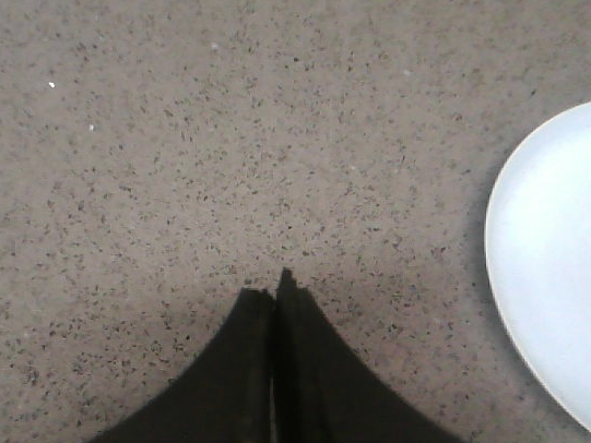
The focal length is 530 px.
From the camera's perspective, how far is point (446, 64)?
1.022 ft

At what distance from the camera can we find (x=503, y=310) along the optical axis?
236 millimetres

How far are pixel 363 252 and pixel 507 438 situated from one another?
0.325 ft

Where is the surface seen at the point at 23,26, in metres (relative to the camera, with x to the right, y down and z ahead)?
(-0.163, -0.117, 0.315)

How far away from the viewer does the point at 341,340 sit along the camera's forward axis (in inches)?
3.78

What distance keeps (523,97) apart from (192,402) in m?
0.285

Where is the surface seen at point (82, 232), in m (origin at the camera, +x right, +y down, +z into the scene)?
(-0.106, 0.006, 0.264)

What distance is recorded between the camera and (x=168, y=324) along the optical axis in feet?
0.812

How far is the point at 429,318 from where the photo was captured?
0.252 meters

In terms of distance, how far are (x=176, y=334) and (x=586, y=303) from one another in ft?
0.623

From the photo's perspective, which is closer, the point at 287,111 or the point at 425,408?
the point at 425,408

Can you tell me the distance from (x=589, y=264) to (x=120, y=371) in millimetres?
224

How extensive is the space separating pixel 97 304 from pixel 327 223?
0.117 metres

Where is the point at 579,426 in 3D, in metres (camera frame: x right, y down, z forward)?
(0.121, 0.087, 0.237)

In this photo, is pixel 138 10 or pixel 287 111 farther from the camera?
pixel 138 10

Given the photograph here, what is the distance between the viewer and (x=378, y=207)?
27.3cm

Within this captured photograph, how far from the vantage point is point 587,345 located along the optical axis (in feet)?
0.818

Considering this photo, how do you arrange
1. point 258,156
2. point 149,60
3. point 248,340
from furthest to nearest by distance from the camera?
point 149,60
point 258,156
point 248,340

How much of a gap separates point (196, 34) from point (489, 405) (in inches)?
9.90

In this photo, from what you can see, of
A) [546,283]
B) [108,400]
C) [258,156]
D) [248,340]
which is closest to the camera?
[248,340]

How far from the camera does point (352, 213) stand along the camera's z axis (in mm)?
271

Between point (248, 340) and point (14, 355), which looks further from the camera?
point (14, 355)

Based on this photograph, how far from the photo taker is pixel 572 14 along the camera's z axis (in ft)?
1.078
